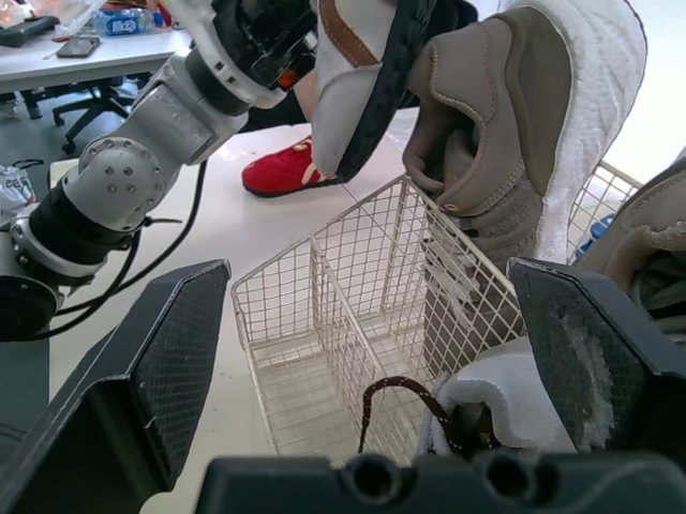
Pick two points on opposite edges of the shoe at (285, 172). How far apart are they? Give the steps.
Physical size: about 6.1 cm
Endpoints: (277, 152), (294, 191)
Apparent size = sqrt((294 - 277)^2 + (191 - 152)^2) = 43 px
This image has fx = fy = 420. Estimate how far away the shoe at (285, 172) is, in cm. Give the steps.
Distance from the camera = focal length * physical size / apparent size = 420 * 6.1 / 43 = 59.6 cm
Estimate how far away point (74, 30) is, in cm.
119.5
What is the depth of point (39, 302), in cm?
28.8
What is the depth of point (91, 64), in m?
1.026
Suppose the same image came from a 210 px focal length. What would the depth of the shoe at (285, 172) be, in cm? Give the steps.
Distance from the camera = focal length * physical size / apparent size = 210 * 6.1 / 43 = 29.8 cm
